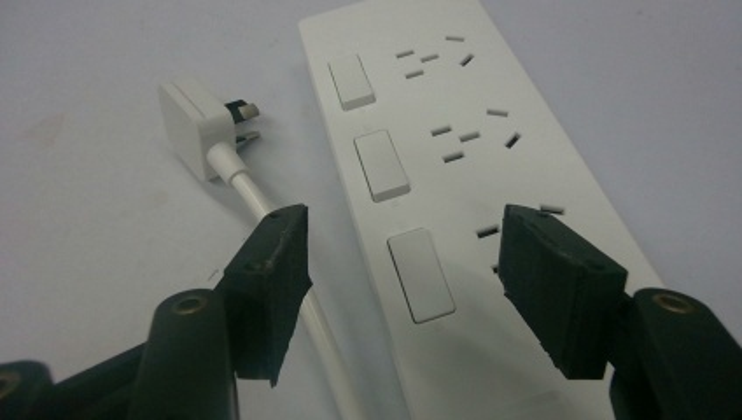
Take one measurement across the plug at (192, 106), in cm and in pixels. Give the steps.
Actual size ≈ 3.8 cm
Opposite edges: (169, 82), (233, 149)
Apparent size = sqrt((233 - 169)^2 + (149 - 82)^2) = 93 px
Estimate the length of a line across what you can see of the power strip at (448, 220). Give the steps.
Actual size ≈ 8.4 cm
Opposite edges: (361, 246), (594, 178)
Apparent size = sqrt((594 - 361)^2 + (246 - 178)^2) = 243 px
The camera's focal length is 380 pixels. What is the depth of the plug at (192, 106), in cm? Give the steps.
Distance = focal length * actual size / apparent size = 380 * 3.8 / 93 = 15.5 cm
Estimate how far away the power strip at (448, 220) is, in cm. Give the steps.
Distance = focal length * actual size / apparent size = 380 * 8.4 / 243 = 13.1 cm
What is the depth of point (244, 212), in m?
0.167
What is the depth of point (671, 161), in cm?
15.8
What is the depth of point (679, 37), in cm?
18.5
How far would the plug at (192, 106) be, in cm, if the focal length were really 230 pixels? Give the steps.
Distance = focal length * actual size / apparent size = 230 * 3.8 / 93 = 9.4 cm
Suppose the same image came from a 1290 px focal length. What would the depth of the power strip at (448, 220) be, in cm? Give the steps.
Distance = focal length * actual size / apparent size = 1290 * 8.4 / 243 = 44.6 cm
